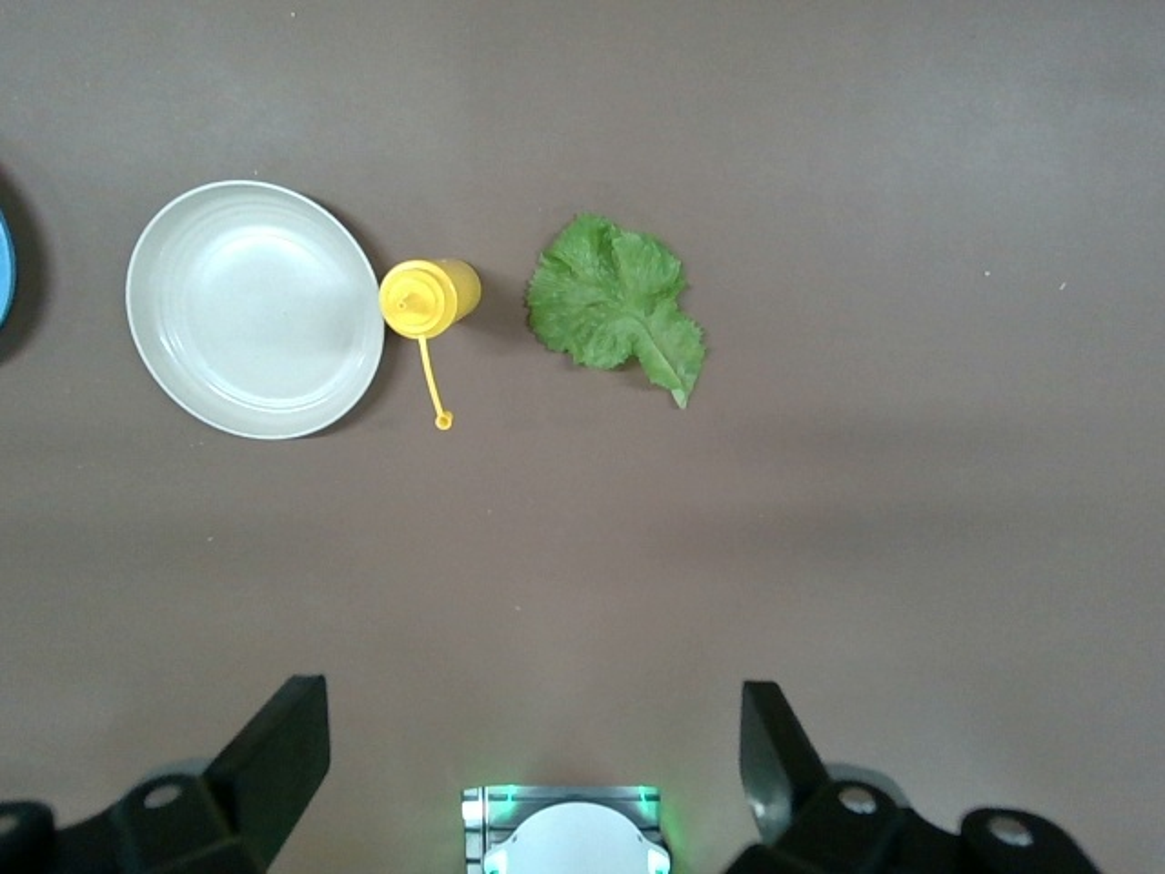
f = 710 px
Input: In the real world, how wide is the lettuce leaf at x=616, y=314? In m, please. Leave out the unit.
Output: 0.145
